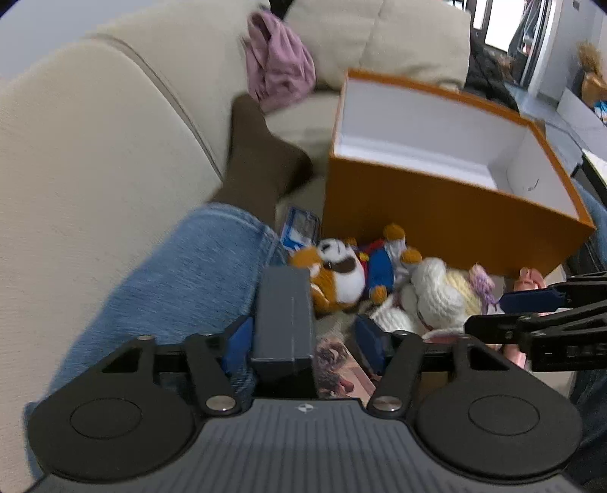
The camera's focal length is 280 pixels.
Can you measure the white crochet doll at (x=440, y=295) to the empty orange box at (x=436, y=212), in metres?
That's roughly 0.067 metres.
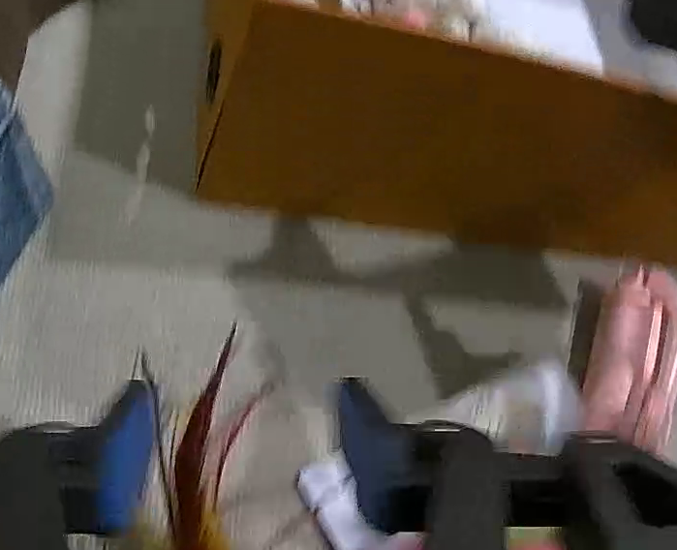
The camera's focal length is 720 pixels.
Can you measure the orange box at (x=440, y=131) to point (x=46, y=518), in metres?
That's roughly 0.208 metres.
